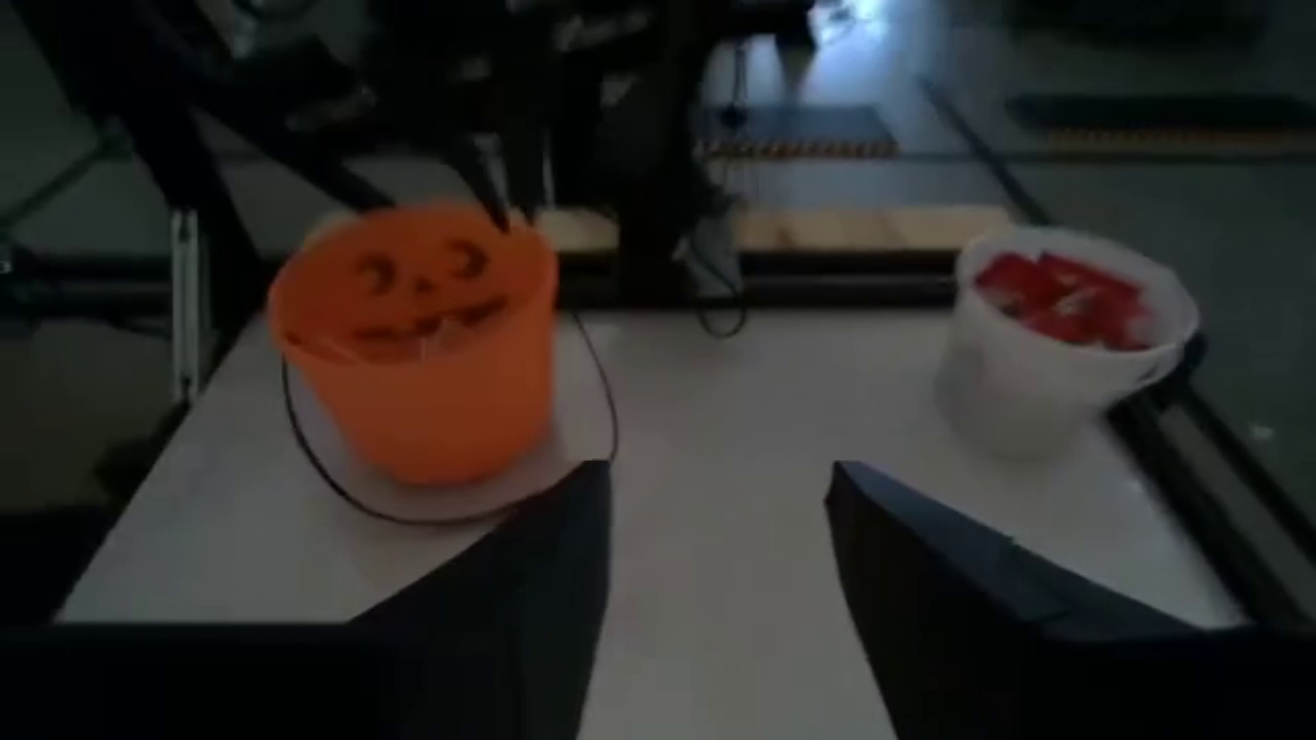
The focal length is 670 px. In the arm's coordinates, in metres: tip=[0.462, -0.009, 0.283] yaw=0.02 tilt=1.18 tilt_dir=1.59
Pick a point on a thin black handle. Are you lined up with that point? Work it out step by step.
Thin black handle: at (615, 428)
Going straight down, the gripper lands: below the image
Offset right in the image ≈ -0.050 m
Offset up in the image ≈ 0.269 m
Image right, in the arm's axes = (cos(yaw), sin(yaw)) = (cos(0.02), sin(0.02)) = (1.000, 0.020)
Image up, in the arm's axes = (-sin(yaw), cos(yaw)) = (-0.020, 1.000)
Move = offset right × image right + offset up × image up = -0.050 × (1.000, 0.020) + 0.269 × (-0.020, 1.000) = (-0.055, 0.268) m
Target = tip + move = (0.462, -0.009) + (-0.055, 0.268) = (0.407, 0.259) m
Distance to move = √((-0.055)² + 0.268²) = 0.274 m
Lined up (within 0.02 m)? 0.274 ≥ 0.02, so no
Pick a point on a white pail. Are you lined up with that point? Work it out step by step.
White pail: at (1039, 401)
Going straight down, the gripper lands: below the image
Offset right in the image ≈ 0.235 m
Offset up in the image ≈ 0.242 m
Image right, in the arm's axes = (cos(yaw), sin(yaw)) = (cos(0.02), sin(0.02)) = (1.000, 0.020)
Image up, in the arm's axes = (-sin(yaw), cos(yaw)) = (-0.020, 1.000)
Move = offset right × image right + offset up × image up = 0.235 × (1.000, 0.020) + 0.242 × (-0.020, 1.000) = (0.230, 0.247) m
Target = tip + move = (0.462, -0.009) + (0.230, 0.247) = (0.692, 0.238) m
Distance to move = √(0.230² + 0.247²) = 0.338 m
Lined up (within 0.02 m)? 0.338 ≥ 0.02, so no
